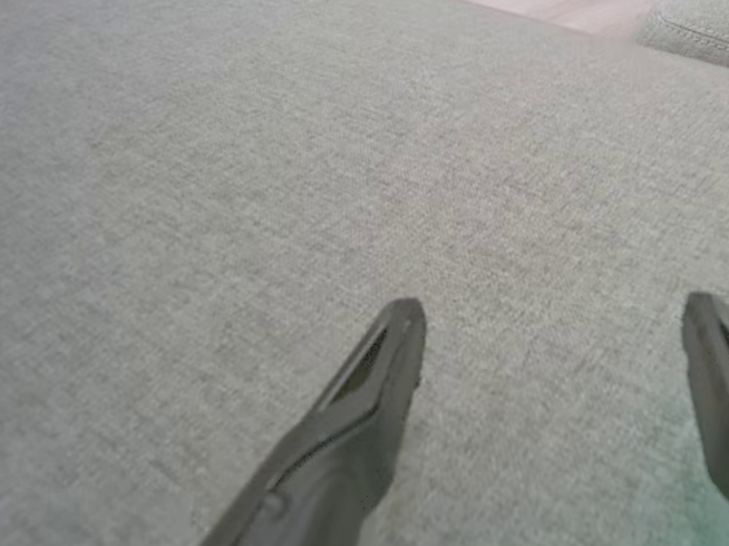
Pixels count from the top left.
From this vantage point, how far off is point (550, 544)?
Somewhere near 9.0 cm.
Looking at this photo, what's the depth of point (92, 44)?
Close to 26.0 cm.
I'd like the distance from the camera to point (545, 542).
9.0 cm or so.
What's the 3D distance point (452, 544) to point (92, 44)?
Approximately 23.3 cm.
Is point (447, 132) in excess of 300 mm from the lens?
no
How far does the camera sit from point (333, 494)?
Close to 7.7 cm.
